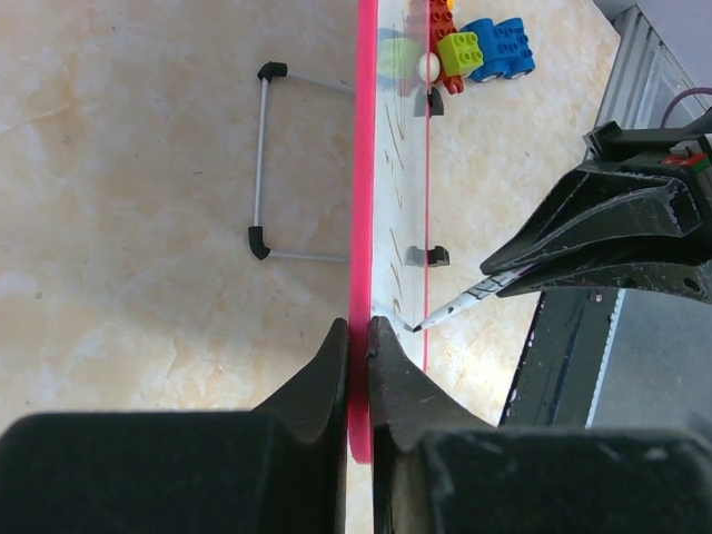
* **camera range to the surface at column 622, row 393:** 57.3 cm.
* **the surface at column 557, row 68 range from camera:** 58.5 cm.
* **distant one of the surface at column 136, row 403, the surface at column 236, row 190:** The surface at column 236, row 190.
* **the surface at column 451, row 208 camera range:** 47.1 cm.
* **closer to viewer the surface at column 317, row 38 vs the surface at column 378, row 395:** The surface at column 378, row 395.
